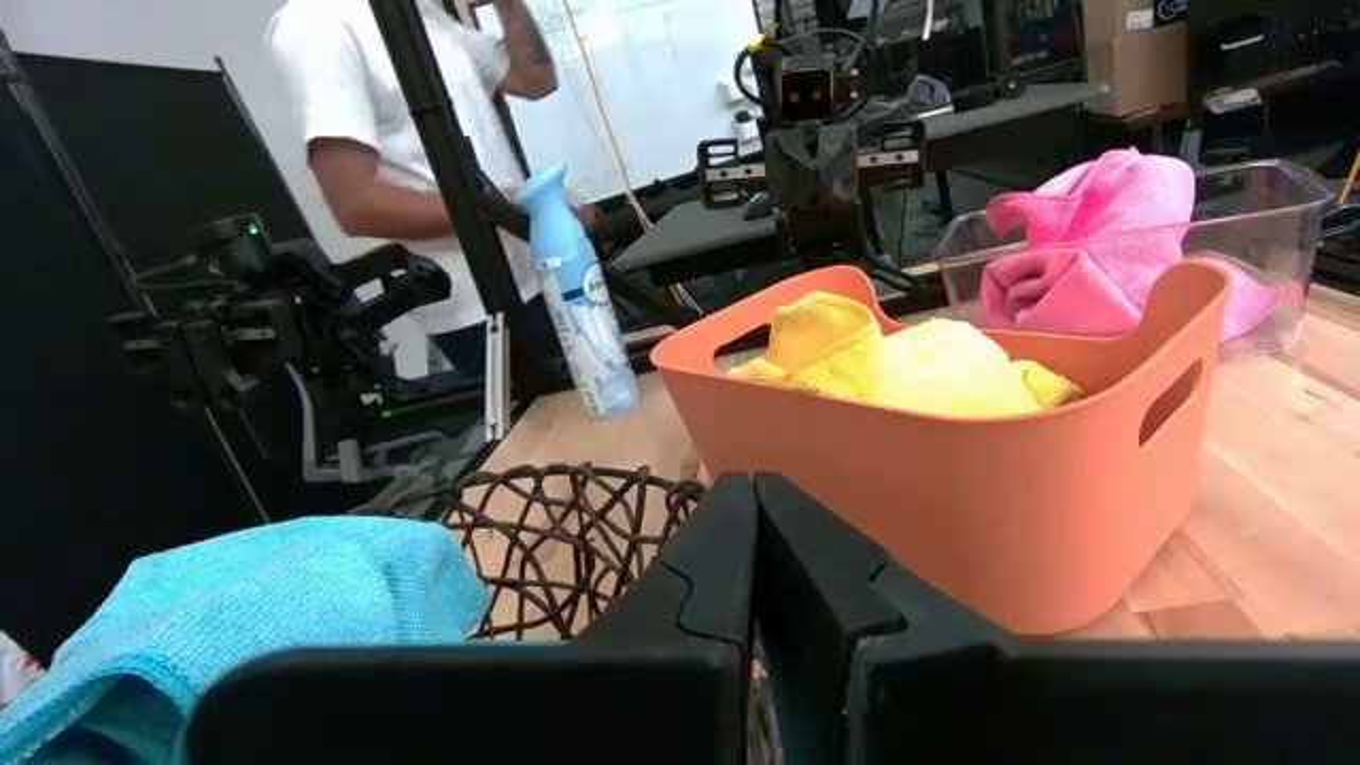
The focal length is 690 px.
Query: If the camera wanted to lean toward the pink towel at [1069, 287], which way would it lean, left or right?
Result: right
Query: Suppose the picture is rotated 270 degrees counterclockwise. Is the yellow towel at [938, 370] then in the bottom or top half?
Result: bottom
